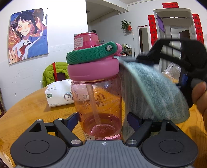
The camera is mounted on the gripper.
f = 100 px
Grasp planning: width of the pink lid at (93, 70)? 1.8 cm.
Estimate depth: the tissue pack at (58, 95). 30.8 cm.
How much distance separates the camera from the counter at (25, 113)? 28.3 cm.
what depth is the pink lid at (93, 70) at 8.7 cm.
